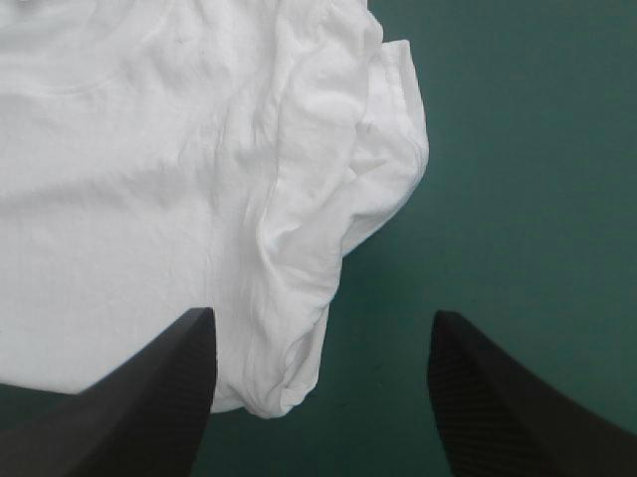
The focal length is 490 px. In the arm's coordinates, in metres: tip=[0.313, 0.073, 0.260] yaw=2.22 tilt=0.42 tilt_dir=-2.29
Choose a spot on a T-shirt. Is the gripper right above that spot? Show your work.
T-shirt: at (202, 151)
Spot straight below the gripper: (343, 281)
Gap right in the picture ≈ -0.086 m
Gap up in the picture ≈ 0.078 m
Picture right, in the arm's axes = (cos(yaw), sin(yaw)) = (cos(2.22), sin(2.22)) = (-0.605, 0.797)
Picture up, in the arm's axes = (-sin(yaw), cos(yaw)) = (-0.797, -0.605)
Move = gap right × picture right + gap up × picture up = -0.086 × (-0.605, 0.797) + 0.078 × (-0.797, -0.605) = (-0.010, -0.116) m
Goal = tip + move = (0.313, 0.073) + (-0.010, -0.116) = (0.303, -0.043) m
Length of the move = √((-0.010)² + (-0.116)²) = 0.116 m
Lined up (within 0.02 m)? 0.116 ≥ 0.02, so no
